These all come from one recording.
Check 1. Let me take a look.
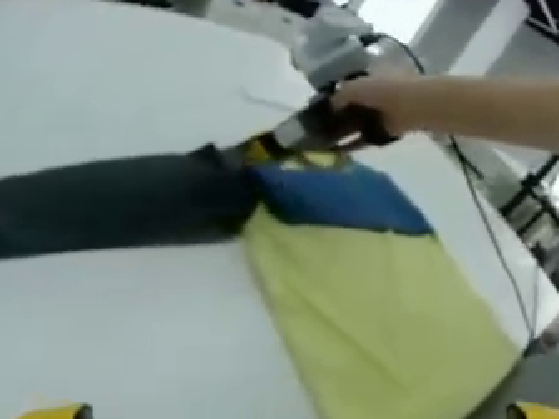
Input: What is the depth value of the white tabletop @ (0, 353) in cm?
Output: 15.9 centimetres.
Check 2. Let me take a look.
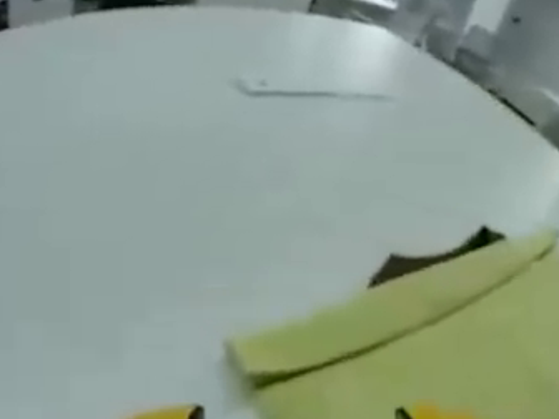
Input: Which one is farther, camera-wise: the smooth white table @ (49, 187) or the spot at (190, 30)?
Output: The spot at (190, 30).
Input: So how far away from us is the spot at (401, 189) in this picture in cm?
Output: 32.1 centimetres.
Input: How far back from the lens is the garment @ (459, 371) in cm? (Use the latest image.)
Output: 17.9 centimetres.
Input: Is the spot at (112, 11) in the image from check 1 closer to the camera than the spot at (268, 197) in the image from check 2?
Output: No.
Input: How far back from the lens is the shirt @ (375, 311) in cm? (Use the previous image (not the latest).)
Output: 34.2 centimetres.
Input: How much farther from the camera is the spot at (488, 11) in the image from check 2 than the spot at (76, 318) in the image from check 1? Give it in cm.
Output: 306.4 centimetres.
